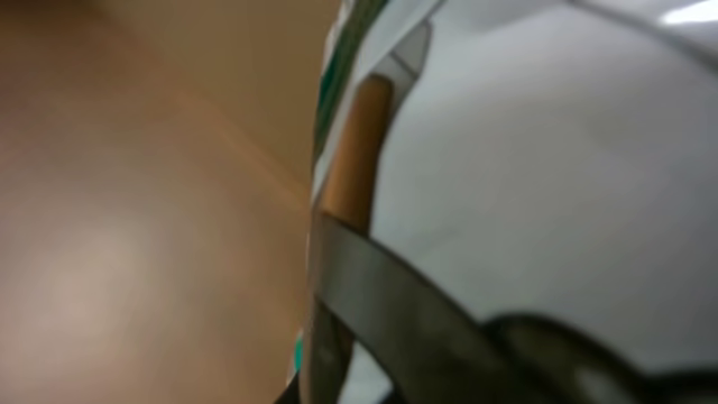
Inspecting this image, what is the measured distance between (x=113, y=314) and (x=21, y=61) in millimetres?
454

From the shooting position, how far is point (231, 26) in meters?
0.505

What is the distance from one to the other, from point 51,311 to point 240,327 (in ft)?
0.581

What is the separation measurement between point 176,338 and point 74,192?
227mm

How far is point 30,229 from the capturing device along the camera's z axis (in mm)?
389

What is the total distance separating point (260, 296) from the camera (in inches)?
16.66

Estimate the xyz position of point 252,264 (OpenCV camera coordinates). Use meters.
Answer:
(-0.126, 0.078, 0.447)

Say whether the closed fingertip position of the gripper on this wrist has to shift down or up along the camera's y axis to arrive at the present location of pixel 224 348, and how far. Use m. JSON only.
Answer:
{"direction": "down", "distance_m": 0.118}

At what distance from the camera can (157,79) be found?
615mm

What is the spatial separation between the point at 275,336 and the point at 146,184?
26.2 cm

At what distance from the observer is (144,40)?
66.4 cm

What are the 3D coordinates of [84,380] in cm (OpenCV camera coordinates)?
(-24.1, 16.0, 32.0)

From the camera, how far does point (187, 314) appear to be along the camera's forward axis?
1.261 ft

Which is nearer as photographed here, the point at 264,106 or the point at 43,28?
the point at 264,106

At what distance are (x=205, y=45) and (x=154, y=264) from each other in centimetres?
34.8

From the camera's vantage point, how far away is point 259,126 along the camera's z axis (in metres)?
0.568

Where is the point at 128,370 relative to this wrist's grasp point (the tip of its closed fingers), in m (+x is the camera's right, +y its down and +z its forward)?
(-0.211, 0.123, 0.240)

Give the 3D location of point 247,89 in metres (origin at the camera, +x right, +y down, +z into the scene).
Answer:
(-0.163, -0.168, 0.546)

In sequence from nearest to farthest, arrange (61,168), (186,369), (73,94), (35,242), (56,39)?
1. (186,369)
2. (35,242)
3. (61,168)
4. (73,94)
5. (56,39)

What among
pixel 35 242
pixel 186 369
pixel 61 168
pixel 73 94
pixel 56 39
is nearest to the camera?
pixel 186 369

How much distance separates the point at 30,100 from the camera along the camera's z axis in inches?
19.77

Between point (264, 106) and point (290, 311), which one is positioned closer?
point (290, 311)

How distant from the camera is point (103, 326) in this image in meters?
0.352

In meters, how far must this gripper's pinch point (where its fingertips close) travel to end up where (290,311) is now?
0.349

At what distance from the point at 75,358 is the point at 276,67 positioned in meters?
0.389
